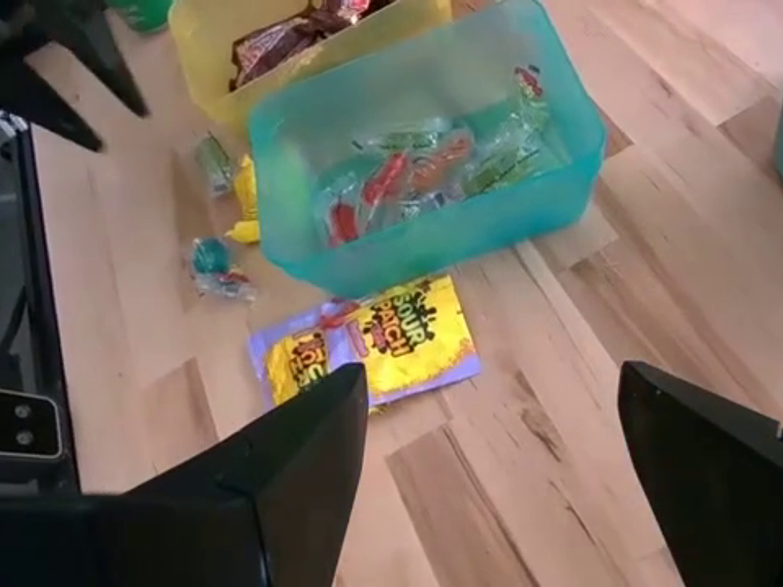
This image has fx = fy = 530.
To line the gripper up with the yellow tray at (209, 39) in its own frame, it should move 197mm to the left and 97mm up.
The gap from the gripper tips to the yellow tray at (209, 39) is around 412mm.
